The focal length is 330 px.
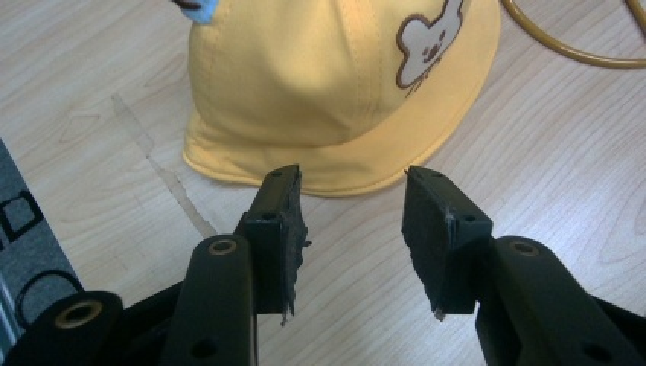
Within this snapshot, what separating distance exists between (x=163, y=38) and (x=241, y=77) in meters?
0.150

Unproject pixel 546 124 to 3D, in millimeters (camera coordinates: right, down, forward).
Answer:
(146, -38, 213)

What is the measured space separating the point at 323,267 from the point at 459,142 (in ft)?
0.387

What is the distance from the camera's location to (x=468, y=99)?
0.706ft

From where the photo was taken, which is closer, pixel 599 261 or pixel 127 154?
pixel 599 261

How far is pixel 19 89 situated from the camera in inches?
9.62

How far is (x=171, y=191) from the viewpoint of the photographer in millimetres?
218

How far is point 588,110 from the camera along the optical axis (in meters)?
0.213

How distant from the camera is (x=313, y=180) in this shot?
0.200 metres

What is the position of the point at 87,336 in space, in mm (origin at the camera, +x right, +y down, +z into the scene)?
(-37, 24, 52)

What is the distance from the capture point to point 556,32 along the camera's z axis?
8.98 inches

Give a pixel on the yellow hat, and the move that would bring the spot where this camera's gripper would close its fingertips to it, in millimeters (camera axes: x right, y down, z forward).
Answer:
(335, 84), offset (-5, -48, 27)

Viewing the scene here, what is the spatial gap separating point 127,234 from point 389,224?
0.168 meters

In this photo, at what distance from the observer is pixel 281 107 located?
0.494 ft

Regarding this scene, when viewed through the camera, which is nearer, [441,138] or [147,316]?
[147,316]

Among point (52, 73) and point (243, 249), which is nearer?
point (243, 249)

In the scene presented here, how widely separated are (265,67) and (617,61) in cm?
23.5

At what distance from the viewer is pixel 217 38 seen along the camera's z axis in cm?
13.3
